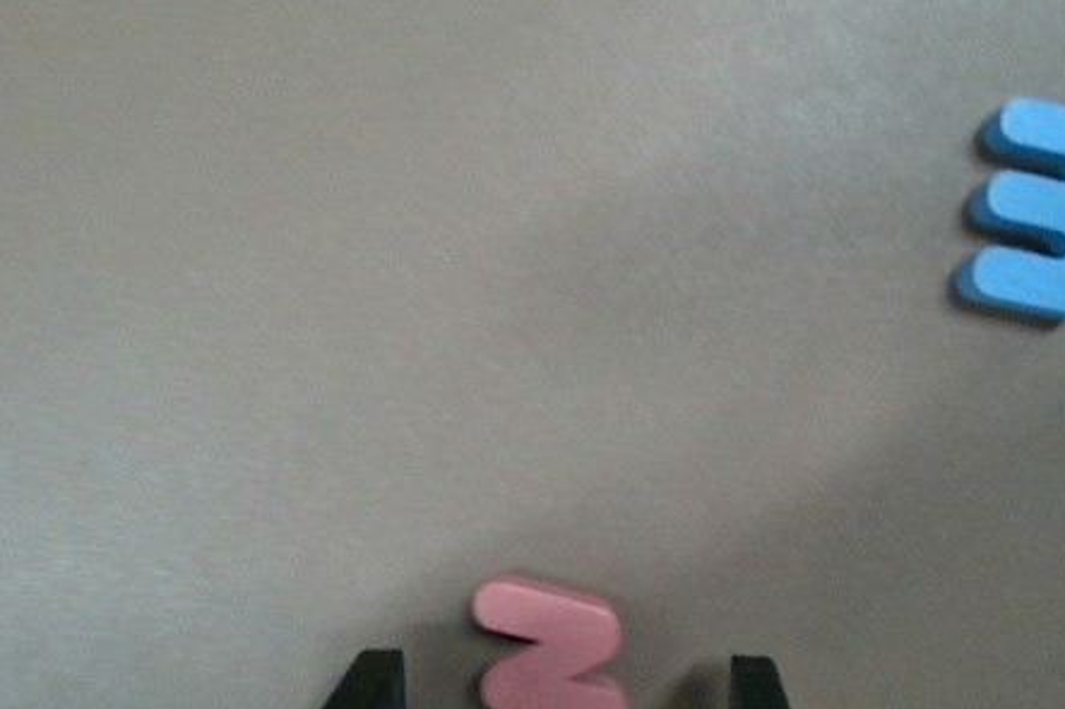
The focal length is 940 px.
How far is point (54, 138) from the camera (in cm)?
16.0
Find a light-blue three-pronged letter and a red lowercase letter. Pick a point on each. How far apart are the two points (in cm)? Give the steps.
Light-blue three-pronged letter: at (1046, 207), depth ≈ 16.5 cm
Red lowercase letter: at (554, 686), depth ≈ 15.9 cm
Offset in the image plane ≈ 12.0 cm
Depth offset = 16.5 − 15.9 = 0.6 cm
Distance = √(offset in the image plane² + depth offset²) = √(12.0² + 0.6²) = 12.0 cm
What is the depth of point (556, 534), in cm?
16.5
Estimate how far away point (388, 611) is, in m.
0.163
